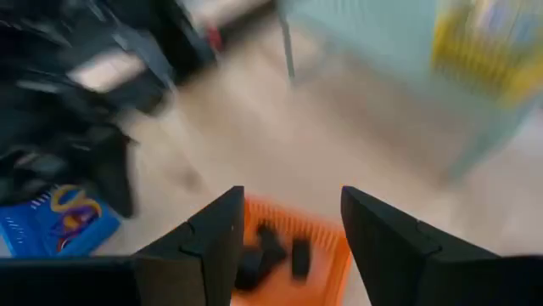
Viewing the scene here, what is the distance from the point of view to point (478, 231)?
1.104ft

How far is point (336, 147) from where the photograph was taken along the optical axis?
41.9cm

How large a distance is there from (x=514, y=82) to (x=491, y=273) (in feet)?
1.035

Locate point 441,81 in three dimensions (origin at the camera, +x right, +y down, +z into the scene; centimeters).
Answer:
(18.9, -7.8, 30.2)

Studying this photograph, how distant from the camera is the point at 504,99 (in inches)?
10.82

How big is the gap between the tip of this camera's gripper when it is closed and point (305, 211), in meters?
0.278

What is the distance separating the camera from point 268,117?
0.461 meters

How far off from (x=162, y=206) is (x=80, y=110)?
208 mm

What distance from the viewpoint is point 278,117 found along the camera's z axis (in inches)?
18.05

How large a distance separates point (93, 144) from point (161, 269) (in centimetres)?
24.6

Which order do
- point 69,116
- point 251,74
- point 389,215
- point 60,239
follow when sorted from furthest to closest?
point 251,74
point 60,239
point 69,116
point 389,215

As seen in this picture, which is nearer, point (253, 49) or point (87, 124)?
point (87, 124)

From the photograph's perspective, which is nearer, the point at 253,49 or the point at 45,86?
the point at 45,86

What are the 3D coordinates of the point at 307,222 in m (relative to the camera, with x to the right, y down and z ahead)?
(0.045, 0.083, 0.327)

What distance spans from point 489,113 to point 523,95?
3.2 cm

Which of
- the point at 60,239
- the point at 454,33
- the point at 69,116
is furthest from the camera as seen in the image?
the point at 60,239

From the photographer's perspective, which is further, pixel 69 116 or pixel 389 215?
pixel 69 116

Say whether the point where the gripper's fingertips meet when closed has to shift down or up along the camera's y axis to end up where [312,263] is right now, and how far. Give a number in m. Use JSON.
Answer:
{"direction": "down", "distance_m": 0.117}

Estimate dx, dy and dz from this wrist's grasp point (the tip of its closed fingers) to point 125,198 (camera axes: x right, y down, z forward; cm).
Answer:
(-14.1, 2.4, 13.9)

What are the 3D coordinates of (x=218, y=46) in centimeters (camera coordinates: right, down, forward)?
(-10.4, -21.2, 55.2)

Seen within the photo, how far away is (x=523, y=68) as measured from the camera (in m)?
0.258

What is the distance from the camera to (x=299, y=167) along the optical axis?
41.1cm

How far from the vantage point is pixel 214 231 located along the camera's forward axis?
0.069 meters

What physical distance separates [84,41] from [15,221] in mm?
298

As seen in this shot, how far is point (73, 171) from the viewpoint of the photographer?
249mm

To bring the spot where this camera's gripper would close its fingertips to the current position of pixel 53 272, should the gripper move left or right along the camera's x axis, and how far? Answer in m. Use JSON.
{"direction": "left", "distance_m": 0.037}

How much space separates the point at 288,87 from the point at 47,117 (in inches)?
13.75
